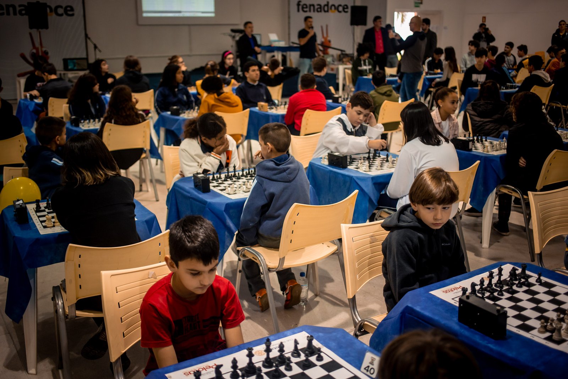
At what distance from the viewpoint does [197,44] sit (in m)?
13.3

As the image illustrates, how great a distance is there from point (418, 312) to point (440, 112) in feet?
11.0

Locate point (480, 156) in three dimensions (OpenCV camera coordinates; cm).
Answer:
(163, -28, 424)

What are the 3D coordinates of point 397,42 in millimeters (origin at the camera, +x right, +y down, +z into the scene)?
(2858, -3703, 12906)

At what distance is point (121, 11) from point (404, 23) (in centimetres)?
832

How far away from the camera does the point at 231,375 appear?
1.42m

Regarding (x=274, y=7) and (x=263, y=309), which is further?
(x=274, y=7)

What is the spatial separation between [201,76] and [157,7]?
195cm

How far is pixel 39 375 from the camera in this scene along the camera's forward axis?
104 inches

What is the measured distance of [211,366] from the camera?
4.86 feet

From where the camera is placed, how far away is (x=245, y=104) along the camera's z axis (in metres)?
6.90

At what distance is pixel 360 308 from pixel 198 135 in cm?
169

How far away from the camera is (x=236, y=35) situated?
531 inches

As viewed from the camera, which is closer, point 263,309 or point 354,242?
point 354,242

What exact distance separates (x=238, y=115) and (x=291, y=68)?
4032 mm

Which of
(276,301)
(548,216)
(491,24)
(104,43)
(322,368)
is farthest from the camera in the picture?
(491,24)

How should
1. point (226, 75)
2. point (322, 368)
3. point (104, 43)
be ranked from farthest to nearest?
point (104, 43) > point (226, 75) > point (322, 368)

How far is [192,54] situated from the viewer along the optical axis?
13.3 meters

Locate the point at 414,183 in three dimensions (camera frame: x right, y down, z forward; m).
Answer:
(0.57, -0.02, 2.24)

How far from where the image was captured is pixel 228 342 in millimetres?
1848

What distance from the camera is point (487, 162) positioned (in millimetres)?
4188

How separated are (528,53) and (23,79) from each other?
45.5 ft

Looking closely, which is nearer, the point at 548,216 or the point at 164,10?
the point at 548,216
